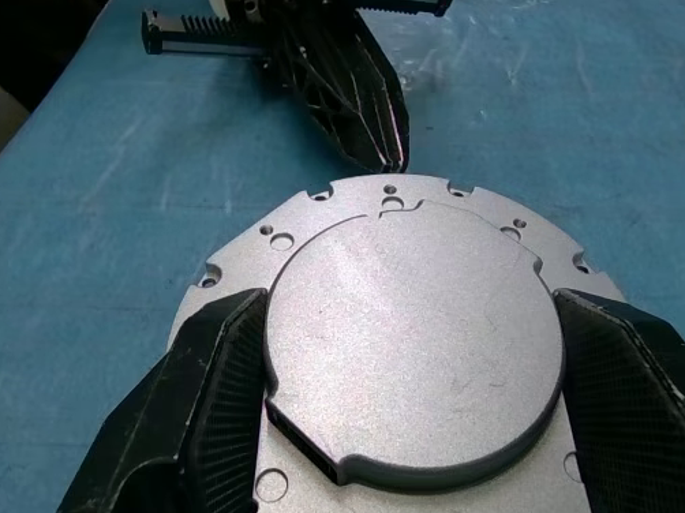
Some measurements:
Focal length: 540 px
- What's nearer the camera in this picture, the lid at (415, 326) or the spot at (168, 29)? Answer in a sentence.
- Between the lid at (415, 326) and the spot at (168, 29), the one that comes first in depth is the lid at (415, 326).
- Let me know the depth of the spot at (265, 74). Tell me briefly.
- The spot at (265, 74) sits 23 centimetres from the camera.
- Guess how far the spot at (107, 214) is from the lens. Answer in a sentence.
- Relative to the camera, the spot at (107, 214) sits at a depth of 18 centimetres.
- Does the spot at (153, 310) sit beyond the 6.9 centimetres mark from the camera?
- yes
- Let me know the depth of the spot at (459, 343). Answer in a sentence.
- Looking through the camera, the spot at (459, 343) is about 9 centimetres away.
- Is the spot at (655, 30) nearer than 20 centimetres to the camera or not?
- no
